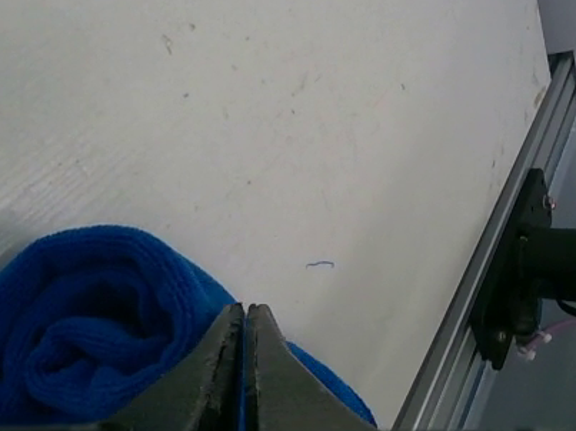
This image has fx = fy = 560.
- Estimate the camera's range to point (173,149).
A) 14.7 inches B) 8.3 inches
- B
- Estimate the camera's range to point (503,221).
A) 9.2 inches B) 19.2 inches
- B
- Estimate the camera's range to point (572,261).
A) 12.1 inches B) 17.8 inches
- B
